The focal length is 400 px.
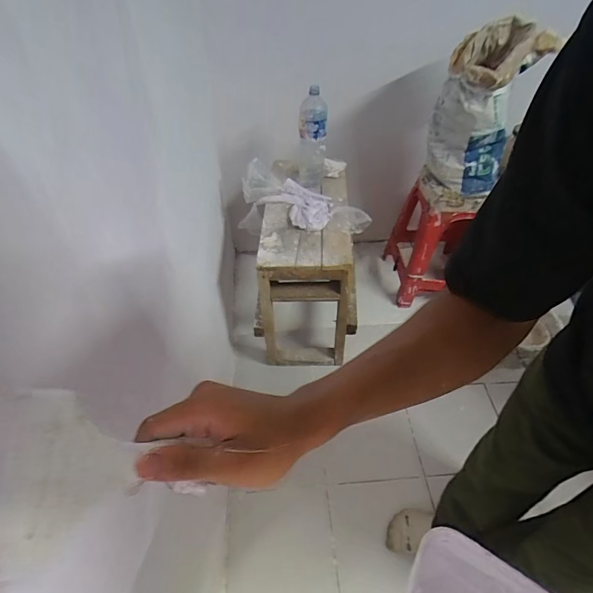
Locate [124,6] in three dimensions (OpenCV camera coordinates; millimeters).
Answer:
(-255, -430, 595)

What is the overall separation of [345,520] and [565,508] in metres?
0.545

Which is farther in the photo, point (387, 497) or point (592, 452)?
point (387, 497)

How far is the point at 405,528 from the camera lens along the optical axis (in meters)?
1.055

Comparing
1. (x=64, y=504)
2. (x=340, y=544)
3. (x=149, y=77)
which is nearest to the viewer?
(x=64, y=504)

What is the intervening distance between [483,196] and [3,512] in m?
1.424

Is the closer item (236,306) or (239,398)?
(239,398)

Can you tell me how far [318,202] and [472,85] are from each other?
531 mm

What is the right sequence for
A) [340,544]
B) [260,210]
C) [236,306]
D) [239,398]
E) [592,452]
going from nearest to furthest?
[239,398] → [592,452] → [340,544] → [260,210] → [236,306]

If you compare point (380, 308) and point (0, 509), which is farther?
point (380, 308)

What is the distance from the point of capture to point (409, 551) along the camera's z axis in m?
1.025

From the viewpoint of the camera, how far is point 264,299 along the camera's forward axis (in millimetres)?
1211

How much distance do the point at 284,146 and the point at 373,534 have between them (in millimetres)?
1216

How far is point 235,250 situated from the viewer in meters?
1.706

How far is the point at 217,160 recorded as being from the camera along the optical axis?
4.234 ft

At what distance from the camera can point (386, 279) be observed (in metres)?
1.721

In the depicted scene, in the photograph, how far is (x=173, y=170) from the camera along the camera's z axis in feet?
4.223

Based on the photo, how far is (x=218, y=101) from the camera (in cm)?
97.1

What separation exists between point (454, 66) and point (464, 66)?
1.55 inches

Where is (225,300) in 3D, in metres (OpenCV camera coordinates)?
(-0.318, 0.019, 1.803)

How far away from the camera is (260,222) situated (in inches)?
57.48

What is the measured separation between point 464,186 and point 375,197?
380 millimetres

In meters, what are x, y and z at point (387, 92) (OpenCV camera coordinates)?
(0.298, -0.666, 1.312)
